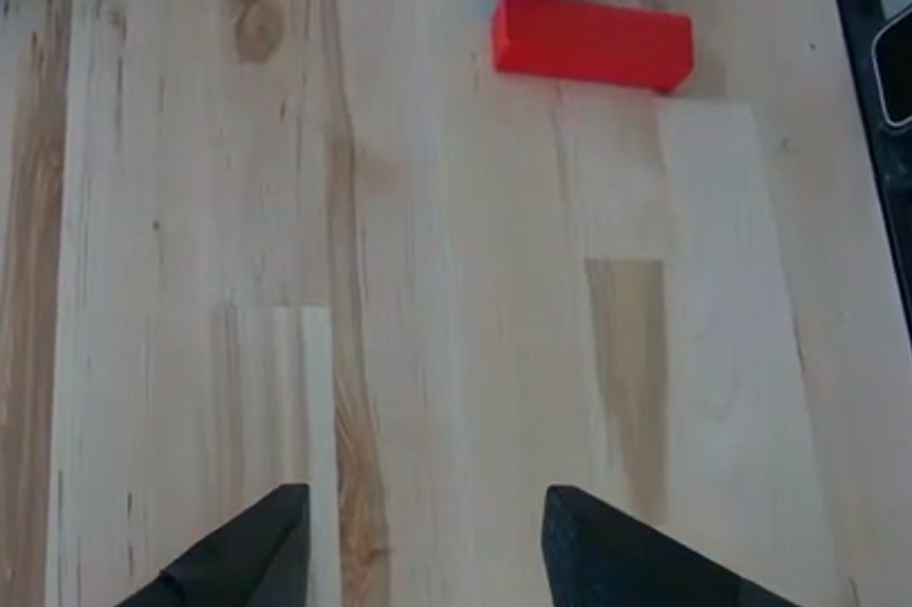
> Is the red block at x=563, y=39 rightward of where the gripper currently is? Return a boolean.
true
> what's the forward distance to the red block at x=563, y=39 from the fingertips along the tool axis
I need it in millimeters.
~205 mm
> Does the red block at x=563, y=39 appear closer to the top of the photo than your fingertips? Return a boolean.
true
